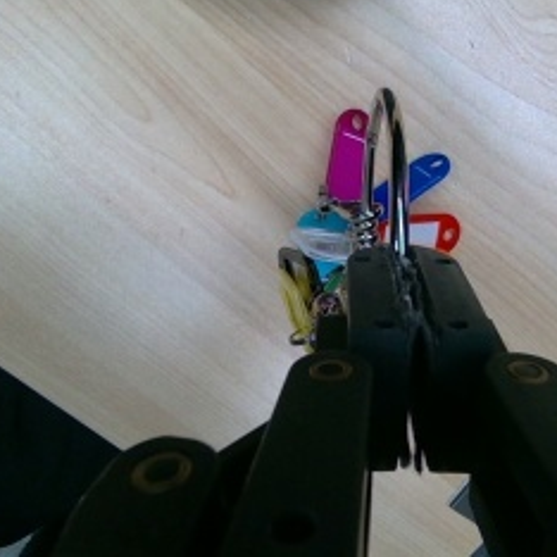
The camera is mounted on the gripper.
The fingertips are 13.8 centimeters off the table.
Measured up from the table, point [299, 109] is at 0.0 centimeters.
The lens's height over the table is 24.5 centimeters.
